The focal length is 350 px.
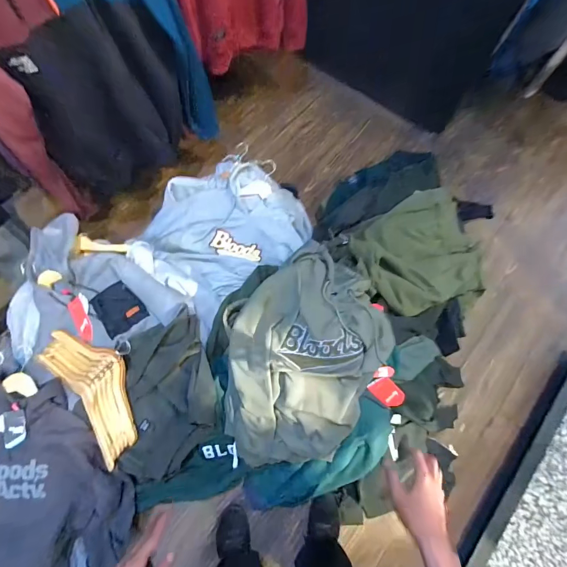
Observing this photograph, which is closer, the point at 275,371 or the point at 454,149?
the point at 275,371

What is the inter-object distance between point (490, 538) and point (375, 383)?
684mm

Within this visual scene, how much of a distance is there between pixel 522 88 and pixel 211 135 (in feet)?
4.084

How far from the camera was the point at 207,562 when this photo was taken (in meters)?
1.131

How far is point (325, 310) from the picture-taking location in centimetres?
90.0

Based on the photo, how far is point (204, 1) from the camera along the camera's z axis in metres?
1.131

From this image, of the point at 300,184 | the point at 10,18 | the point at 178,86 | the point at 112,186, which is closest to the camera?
the point at 10,18

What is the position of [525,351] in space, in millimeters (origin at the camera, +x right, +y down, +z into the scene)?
(956, 269, 1370)

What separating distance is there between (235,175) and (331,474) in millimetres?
1018

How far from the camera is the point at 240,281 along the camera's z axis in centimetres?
119.7

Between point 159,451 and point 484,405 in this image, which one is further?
point 484,405

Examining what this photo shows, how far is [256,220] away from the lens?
1229mm

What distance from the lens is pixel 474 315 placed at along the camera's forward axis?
1.395 m

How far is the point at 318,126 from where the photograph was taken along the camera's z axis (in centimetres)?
174.6

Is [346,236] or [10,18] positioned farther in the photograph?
[346,236]

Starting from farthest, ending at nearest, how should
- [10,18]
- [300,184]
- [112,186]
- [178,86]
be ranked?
1. [300,184]
2. [112,186]
3. [178,86]
4. [10,18]

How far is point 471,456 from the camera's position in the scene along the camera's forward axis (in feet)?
4.012

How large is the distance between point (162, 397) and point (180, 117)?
37.16 inches

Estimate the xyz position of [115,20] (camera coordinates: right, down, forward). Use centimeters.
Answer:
(-42.8, -66.8, 88.4)

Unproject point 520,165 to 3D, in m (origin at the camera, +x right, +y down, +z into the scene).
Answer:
(1.072, -0.536, 1.573)

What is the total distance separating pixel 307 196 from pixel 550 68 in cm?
100.3

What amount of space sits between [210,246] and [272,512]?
3.078 feet

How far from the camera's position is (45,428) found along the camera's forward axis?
101.6 cm
